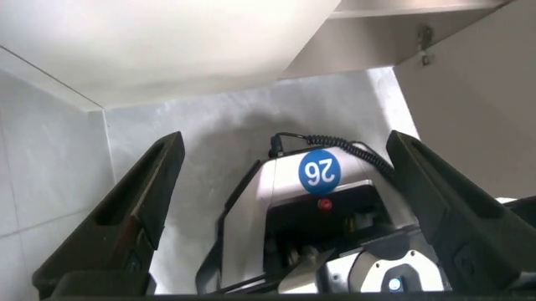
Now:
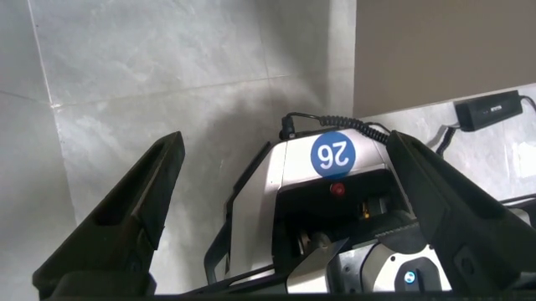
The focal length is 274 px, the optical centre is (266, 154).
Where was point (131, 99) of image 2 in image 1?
[188, 193]
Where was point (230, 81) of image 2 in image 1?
hidden
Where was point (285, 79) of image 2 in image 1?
hidden
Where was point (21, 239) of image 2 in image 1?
out of view
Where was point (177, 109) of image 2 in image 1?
hidden
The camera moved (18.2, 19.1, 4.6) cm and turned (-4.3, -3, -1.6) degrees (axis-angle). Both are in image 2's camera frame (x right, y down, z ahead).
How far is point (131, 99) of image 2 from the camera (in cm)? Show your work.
Match in image 1: (188, 193)
Lens distortion: small
Without the rotation = (188, 193) rotated by (4.3, 3, 1.6) degrees = (203, 170)
Parallax in x = 203 − 131 = 72 px
Pixels from centre = 203 − 266 = -63 px
Depth = (focal length × move right − pixels from centre × move ahead) / parallax = (274 × 18.2 − (-63) × 4.6) / 72 = (4986.8 − (-289.8)) / 72 = 5276.6 / 72 = 73.3 cm
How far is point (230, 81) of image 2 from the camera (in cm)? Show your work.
Match in image 1: hidden, so can't triangulate
Depth ≈ 77.2 cm
